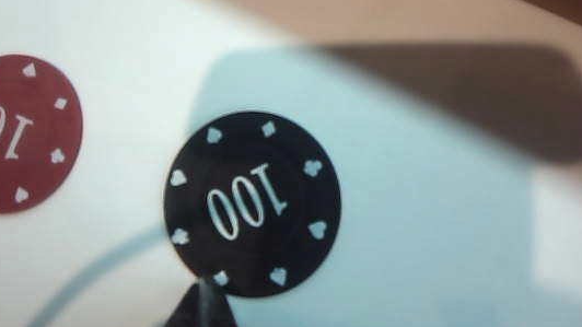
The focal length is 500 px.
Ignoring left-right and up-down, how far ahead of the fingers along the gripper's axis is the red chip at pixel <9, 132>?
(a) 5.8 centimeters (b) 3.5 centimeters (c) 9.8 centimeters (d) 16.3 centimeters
b

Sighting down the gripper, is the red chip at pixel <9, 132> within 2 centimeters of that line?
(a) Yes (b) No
b

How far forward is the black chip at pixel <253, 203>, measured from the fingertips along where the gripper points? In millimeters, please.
16 millimeters

